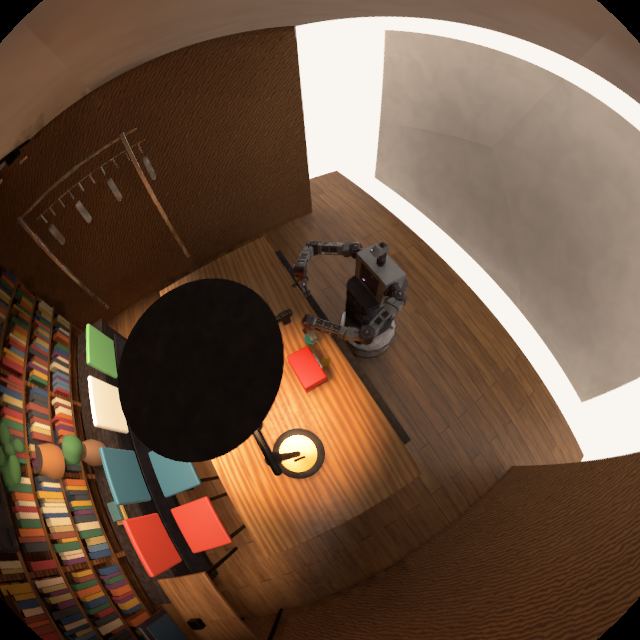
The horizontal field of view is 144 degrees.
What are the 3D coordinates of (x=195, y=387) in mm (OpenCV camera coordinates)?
(-316, 171, 580)

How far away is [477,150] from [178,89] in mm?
3362

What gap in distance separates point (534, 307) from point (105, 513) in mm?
6060

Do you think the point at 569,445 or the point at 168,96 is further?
the point at 569,445

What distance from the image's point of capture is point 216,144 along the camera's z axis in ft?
7.228

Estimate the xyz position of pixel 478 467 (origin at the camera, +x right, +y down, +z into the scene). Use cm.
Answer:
(165.4, 153.9, 199.0)

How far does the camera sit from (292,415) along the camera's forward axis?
1702 mm

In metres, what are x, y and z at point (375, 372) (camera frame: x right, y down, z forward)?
(0.578, 0.547, 2.578)

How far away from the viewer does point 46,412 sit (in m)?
1.377

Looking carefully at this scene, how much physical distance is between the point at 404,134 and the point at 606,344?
3.995m

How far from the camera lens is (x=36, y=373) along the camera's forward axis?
1434mm

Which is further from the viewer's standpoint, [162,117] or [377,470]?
[162,117]

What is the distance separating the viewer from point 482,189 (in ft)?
8.143

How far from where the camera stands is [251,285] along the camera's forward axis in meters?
2.251

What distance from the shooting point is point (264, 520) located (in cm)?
133.9

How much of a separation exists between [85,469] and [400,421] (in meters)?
3.614

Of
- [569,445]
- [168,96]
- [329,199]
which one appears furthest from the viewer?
[329,199]

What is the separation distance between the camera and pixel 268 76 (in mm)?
1792

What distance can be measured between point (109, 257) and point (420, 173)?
4.562 meters

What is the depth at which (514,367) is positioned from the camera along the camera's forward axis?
2461 millimetres

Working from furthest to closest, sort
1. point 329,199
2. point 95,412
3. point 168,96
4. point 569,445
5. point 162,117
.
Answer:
1. point 329,199
2. point 569,445
3. point 162,117
4. point 168,96
5. point 95,412

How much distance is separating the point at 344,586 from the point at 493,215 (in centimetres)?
452.8

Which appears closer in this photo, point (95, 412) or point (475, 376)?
point (95, 412)
